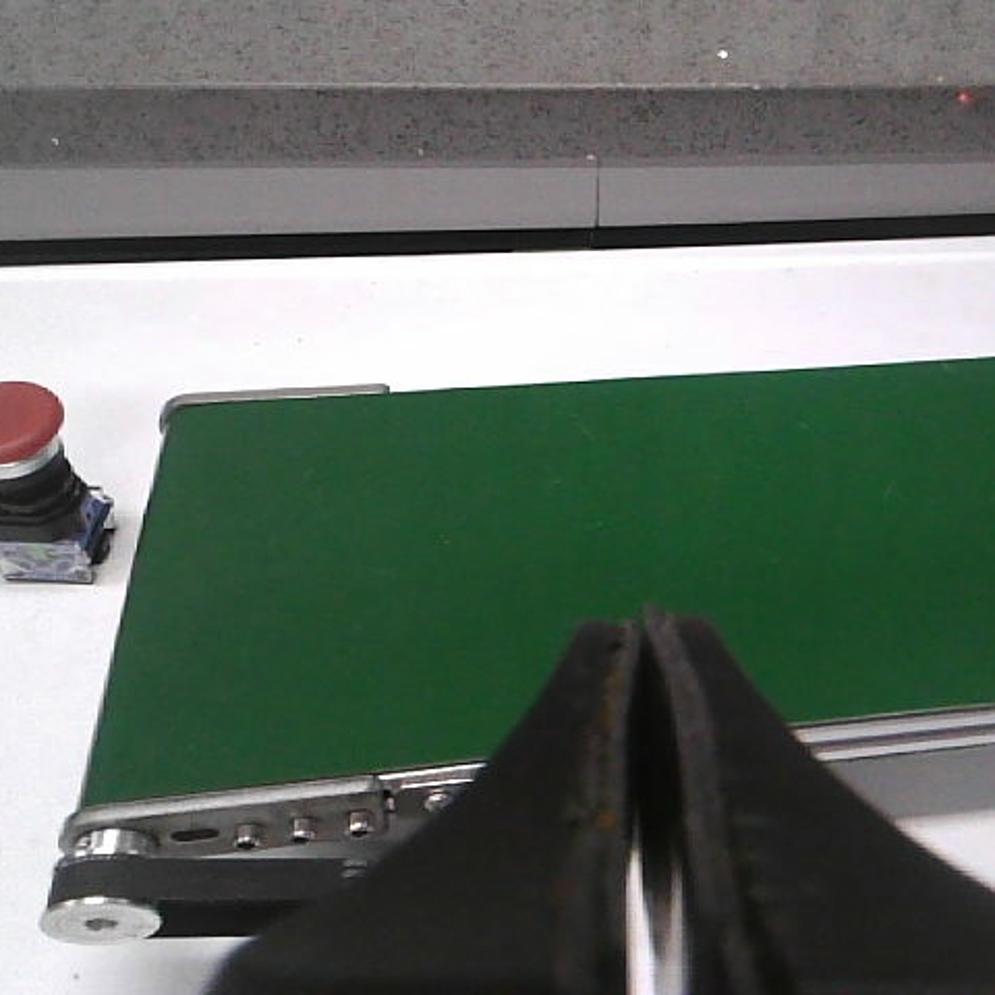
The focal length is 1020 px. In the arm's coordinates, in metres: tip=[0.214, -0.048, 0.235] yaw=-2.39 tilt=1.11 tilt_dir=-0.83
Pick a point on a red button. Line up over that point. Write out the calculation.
Red button: at (17, 415)
Where the gripper would land: below the image
Offset right in the image ≈ -0.202 m
Offset up in the image ≈ 0.194 m
Image right, in the arm's axes = (cos(yaw), sin(yaw)) = (cos(-2.39), sin(-2.39)) = (-0.731, -0.683)
Image up, in the arm's axes = (-sin(yaw), cos(yaw)) = (0.683, -0.731)
Move = offset right × image right + offset up × image up = -0.202 × (-0.731, -0.683) + 0.194 × (0.683, -0.731) = (0.280, -0.004) m
Goal = tip + move = (0.214, -0.048) + (0.280, -0.004) = (0.494, -0.052) m
Distance to move = √(0.280² + (-0.004)²) = 0.280 m
Lined up already (within 0.02 m)? 0.280 ≥ 0.02, so no
